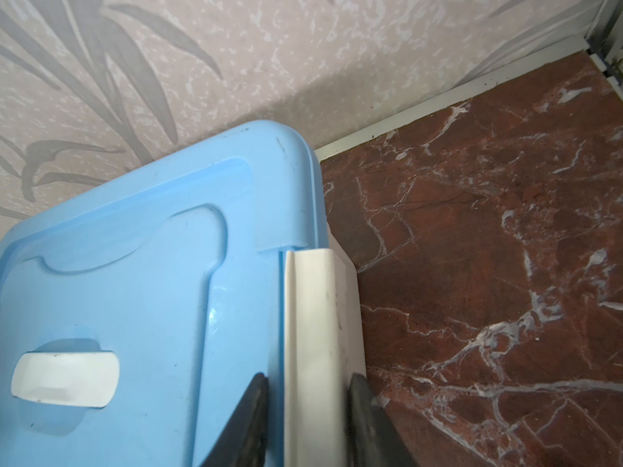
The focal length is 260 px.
Need the closer of the white latch located at column 317, row 308 and the spot at pixel column 18, row 446 to the camera.
=> The white latch located at column 317, row 308.
How much distance separates the camera from the spot at pixel column 488, row 435?
=> 20.0 centimetres.
How much distance separates the camera from the spot at pixel column 15, row 393?
=> 16.3 centimetres.
Relative to the camera, is the spot at pixel column 222, row 242 nearer than the spot at pixel column 157, row 40? Answer yes or no.
=> Yes.
What depth does the camera see the spot at pixel column 465, row 336 at?
=> 22.3 centimetres.
